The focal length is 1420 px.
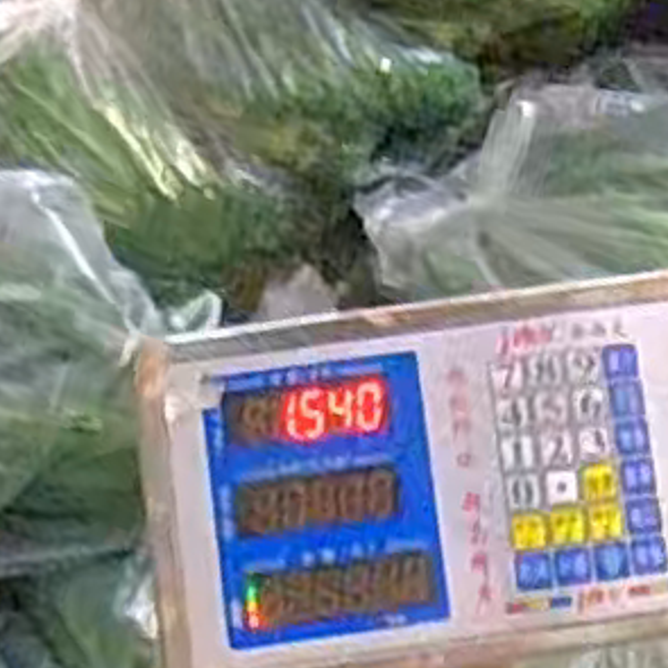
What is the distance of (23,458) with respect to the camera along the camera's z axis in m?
0.991

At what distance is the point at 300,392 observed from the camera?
0.586 m

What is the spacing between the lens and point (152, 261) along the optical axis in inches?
48.51

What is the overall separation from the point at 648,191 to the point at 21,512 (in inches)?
20.51

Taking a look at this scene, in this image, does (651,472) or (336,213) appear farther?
(336,213)

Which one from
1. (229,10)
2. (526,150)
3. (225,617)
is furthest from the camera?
(229,10)

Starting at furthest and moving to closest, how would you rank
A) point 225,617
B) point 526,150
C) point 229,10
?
point 229,10 → point 526,150 → point 225,617

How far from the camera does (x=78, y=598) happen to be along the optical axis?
98.2 centimetres

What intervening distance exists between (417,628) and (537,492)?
0.073m

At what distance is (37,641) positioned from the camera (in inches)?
38.77

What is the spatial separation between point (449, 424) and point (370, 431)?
0.033 meters

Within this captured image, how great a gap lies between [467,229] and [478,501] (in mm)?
552

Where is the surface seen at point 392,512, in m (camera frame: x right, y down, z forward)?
(0.024, 0.073, 0.584)

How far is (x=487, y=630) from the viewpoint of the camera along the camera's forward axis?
578mm

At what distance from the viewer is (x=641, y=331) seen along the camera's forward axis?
585 mm

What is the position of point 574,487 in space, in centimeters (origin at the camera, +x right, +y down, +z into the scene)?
(9.8, 6.3, 57.8)

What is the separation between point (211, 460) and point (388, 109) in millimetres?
717

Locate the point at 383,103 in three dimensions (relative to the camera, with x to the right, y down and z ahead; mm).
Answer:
(43, -202, 1239)

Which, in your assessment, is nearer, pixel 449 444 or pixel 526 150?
pixel 449 444

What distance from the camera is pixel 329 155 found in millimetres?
1238

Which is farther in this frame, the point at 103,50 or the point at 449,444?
the point at 103,50

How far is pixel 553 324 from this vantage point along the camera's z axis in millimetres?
583

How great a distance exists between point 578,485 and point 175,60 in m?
0.766
